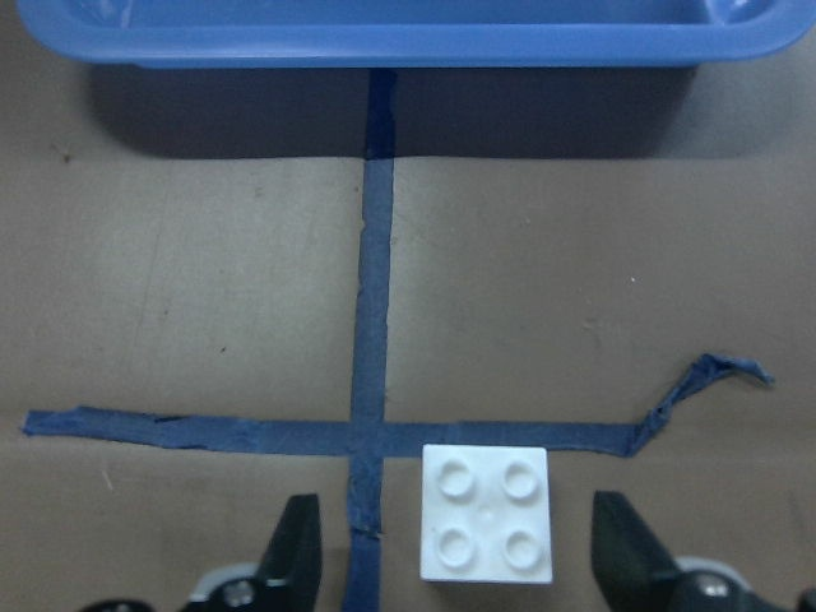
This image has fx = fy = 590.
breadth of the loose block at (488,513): 3.2 cm
